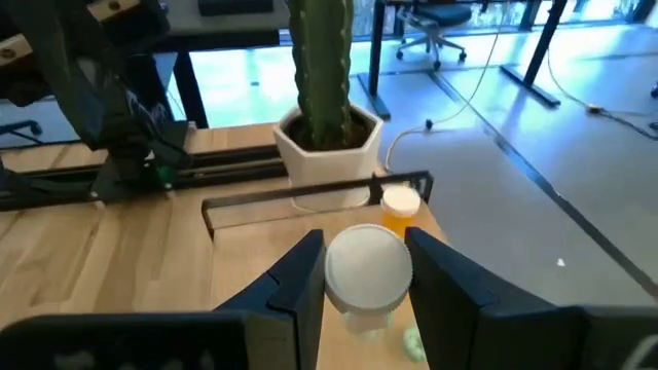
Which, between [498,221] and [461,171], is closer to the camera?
[498,221]

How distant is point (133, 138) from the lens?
481 millimetres

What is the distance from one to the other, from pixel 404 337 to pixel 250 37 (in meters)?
0.76

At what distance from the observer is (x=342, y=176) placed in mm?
423

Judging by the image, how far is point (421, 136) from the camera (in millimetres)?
2235

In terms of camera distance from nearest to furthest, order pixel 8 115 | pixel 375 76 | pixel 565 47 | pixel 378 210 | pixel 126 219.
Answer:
1. pixel 378 210
2. pixel 126 219
3. pixel 8 115
4. pixel 375 76
5. pixel 565 47

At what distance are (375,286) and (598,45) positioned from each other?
470.6cm

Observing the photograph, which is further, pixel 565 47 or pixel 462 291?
pixel 565 47

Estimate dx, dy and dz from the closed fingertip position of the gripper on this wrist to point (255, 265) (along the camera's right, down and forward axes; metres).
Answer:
(-0.075, 0.046, 0.156)

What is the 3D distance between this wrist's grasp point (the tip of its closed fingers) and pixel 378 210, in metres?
0.21

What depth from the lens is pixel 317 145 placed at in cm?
42.8

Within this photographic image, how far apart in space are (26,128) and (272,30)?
1.803 feet

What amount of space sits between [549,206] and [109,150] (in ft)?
6.37

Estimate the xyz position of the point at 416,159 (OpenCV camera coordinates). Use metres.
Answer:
(0.494, -0.155, 2.039)

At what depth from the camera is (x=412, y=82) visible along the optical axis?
2841 millimetres

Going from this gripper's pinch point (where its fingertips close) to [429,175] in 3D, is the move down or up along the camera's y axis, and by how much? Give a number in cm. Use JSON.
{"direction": "up", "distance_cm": 2.8}

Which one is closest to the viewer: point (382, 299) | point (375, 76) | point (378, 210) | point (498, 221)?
point (382, 299)

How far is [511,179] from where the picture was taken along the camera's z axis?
1.91 metres

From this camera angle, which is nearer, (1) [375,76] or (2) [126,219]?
(2) [126,219]

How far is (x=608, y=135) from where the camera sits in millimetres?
2274

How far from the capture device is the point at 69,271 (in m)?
0.42

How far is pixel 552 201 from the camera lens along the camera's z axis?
1.77m

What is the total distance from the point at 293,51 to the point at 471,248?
142.2 cm

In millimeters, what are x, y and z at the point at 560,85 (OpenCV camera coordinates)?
(1916, -848, 2815)

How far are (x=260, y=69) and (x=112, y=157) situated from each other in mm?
2703

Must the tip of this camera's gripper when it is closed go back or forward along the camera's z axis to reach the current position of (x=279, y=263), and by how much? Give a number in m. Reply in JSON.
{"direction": "back", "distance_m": 0.032}

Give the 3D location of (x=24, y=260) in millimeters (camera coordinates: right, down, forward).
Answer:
(-408, 99, 432)
